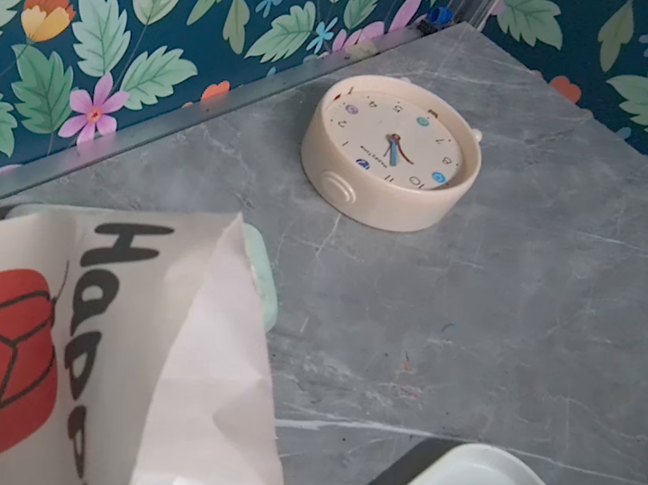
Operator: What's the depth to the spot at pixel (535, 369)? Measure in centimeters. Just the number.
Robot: 46.1
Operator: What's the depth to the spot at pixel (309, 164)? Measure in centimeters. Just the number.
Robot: 49.0
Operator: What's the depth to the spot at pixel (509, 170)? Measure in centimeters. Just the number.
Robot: 59.3
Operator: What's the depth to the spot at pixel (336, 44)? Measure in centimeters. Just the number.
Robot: 64.1
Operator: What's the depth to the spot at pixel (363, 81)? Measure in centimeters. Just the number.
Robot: 53.1
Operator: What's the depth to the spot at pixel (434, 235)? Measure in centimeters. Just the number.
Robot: 50.8
